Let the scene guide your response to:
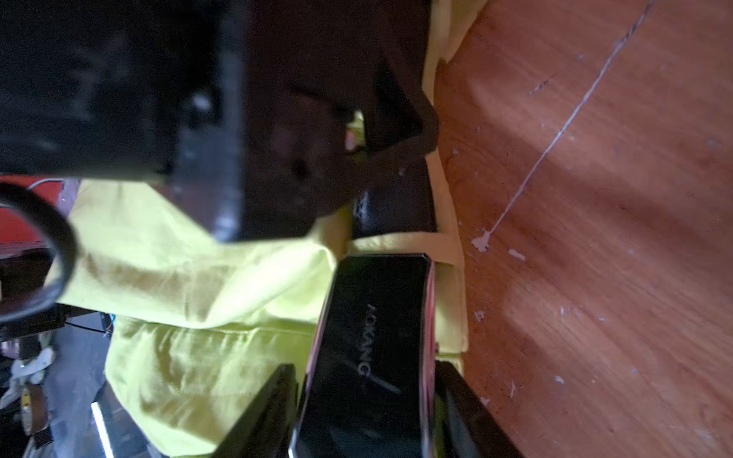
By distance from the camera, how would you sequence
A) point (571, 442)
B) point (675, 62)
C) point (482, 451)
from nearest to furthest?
point (482, 451) → point (675, 62) → point (571, 442)

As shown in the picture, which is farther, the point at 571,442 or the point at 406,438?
the point at 571,442

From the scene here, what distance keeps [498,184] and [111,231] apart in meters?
0.230

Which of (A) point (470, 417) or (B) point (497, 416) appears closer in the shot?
(A) point (470, 417)

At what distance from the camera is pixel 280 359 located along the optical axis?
16.4 cm

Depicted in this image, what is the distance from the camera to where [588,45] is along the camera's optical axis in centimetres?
15.4

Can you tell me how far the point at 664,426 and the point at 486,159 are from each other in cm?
15.5

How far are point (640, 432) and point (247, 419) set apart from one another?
194mm

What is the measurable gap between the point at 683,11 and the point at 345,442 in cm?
22.9

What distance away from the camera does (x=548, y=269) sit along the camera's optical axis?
0.545 ft

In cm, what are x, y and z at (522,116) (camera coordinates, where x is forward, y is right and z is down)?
(17.1, 9.5, -6.4)

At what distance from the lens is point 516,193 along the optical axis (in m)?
0.173

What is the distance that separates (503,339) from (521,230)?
0.210 feet

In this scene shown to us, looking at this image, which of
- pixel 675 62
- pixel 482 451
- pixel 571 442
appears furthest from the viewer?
pixel 571 442

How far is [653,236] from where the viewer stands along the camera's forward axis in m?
0.144

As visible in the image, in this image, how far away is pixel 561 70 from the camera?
6.33 inches

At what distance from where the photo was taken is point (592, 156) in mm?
155

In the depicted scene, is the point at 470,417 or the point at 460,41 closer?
the point at 470,417

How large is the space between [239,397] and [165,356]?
0.053 meters

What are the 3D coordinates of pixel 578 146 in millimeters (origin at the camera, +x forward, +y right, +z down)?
(158, 119, -43)

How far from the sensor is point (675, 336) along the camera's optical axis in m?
0.141

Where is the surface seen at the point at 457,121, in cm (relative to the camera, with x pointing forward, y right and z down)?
(19.0, 6.2, -6.8)

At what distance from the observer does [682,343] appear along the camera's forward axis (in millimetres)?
140
